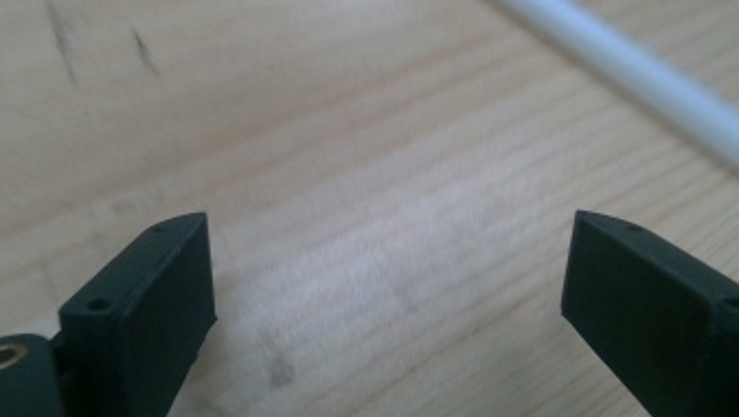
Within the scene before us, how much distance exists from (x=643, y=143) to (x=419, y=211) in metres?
0.078

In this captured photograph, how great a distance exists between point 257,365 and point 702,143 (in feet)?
0.495

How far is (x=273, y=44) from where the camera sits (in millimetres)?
147

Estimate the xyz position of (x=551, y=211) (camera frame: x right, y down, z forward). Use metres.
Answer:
(0.051, 0.001, 0.136)

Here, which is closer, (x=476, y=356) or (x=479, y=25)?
(x=476, y=356)

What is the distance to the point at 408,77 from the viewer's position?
150 mm

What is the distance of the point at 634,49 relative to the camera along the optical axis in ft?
0.560

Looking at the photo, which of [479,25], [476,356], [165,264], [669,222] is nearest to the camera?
[165,264]

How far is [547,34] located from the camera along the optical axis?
0.551 ft

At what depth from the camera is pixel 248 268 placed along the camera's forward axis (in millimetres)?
116

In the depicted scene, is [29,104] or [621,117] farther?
[621,117]

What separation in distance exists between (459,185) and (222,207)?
65 mm

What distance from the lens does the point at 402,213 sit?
0.129 meters

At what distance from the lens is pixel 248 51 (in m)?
0.145

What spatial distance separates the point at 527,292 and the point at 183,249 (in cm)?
8.7

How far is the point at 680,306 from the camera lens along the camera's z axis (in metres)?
0.073

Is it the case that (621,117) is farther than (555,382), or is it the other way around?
(621,117)

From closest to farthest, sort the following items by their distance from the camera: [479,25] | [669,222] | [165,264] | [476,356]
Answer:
[165,264] → [476,356] → [669,222] → [479,25]

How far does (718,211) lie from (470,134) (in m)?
0.076

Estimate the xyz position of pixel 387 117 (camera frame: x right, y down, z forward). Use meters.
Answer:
(0.005, -0.027, 0.142)

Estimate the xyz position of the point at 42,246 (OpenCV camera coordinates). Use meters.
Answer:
(-0.079, 0.009, 0.110)

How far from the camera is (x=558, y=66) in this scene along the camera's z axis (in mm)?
161

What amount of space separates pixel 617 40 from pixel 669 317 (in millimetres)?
128
